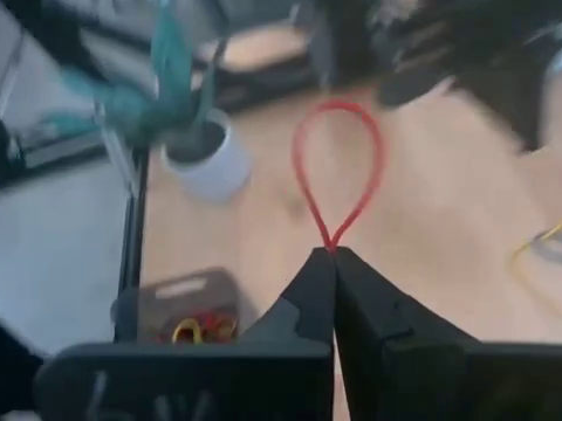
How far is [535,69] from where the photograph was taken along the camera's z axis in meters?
0.260

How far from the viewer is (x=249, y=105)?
0.580 meters

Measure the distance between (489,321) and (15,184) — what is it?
27.83 inches

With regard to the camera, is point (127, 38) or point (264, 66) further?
point (264, 66)

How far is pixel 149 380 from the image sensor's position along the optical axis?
0.034m

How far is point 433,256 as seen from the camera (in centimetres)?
39.9

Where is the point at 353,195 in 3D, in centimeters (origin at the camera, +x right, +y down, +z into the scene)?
(8.7, -1.8, 46.2)

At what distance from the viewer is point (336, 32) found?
0.503 metres

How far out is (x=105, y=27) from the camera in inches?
17.38

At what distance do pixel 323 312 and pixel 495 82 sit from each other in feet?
0.884

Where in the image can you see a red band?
(338,164)

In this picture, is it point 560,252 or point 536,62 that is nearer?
point 536,62

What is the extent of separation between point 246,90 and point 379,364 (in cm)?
54.7

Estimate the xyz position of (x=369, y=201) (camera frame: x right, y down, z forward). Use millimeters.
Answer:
(105, -10, 452)

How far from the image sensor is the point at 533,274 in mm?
365

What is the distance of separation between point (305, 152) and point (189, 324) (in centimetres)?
26.1

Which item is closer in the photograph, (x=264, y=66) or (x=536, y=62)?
(x=536, y=62)

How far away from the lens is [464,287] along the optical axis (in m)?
0.376
